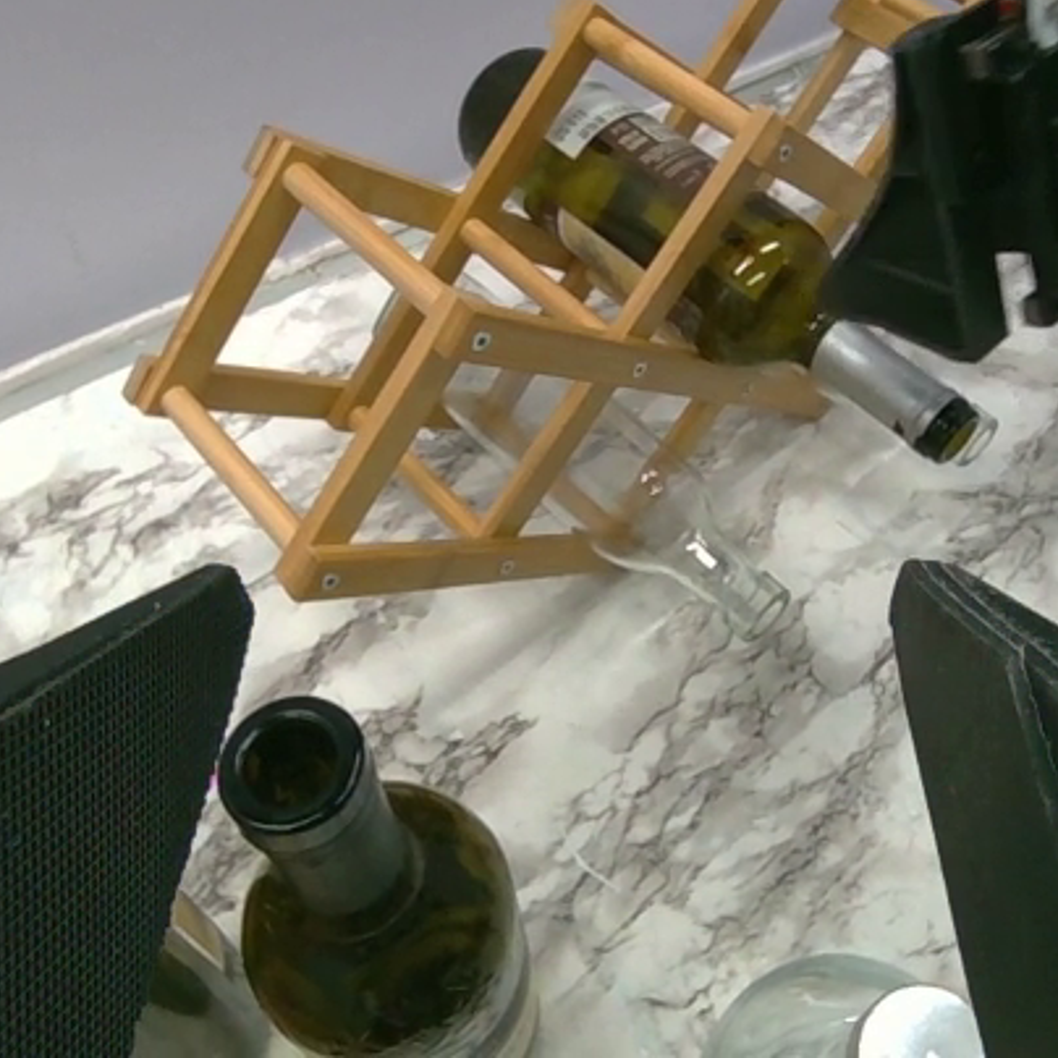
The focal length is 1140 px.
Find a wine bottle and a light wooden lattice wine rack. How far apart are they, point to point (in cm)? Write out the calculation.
Wine bottle: pixel (386, 941), depth ≈ 27.5 cm
Light wooden lattice wine rack: pixel (446, 331), depth ≈ 37.5 cm
Gap in the image plane ≈ 15.8 cm
Depth gap = 37.5 - 27.5 = 10.0 cm
Distance = sqrt(gap in the image plane^2 + depth gap^2) = sqrt(15.8^2 + 10.0^2) = 18.7 cm
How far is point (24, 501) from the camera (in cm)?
61.1
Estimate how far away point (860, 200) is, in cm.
51.6
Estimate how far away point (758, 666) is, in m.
0.558
